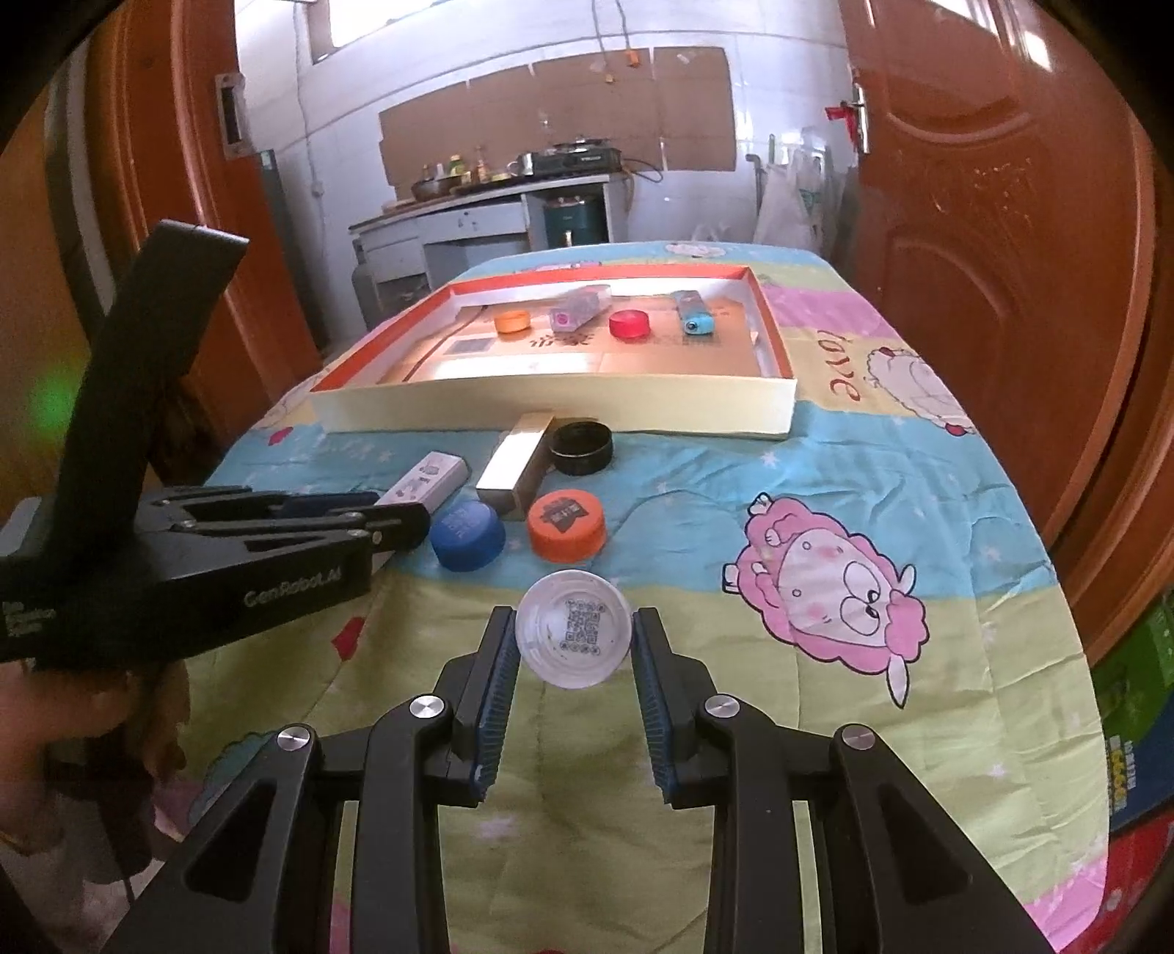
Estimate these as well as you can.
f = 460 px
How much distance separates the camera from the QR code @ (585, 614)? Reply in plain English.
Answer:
Measured from the camera, the QR code @ (585, 614) is 109mm away.
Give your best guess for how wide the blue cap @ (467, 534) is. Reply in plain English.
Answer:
The blue cap @ (467, 534) is roughly 29mm across.
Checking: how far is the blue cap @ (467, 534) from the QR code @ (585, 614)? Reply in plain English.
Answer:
The vector from the blue cap @ (467, 534) to the QR code @ (585, 614) has a length of 77mm.
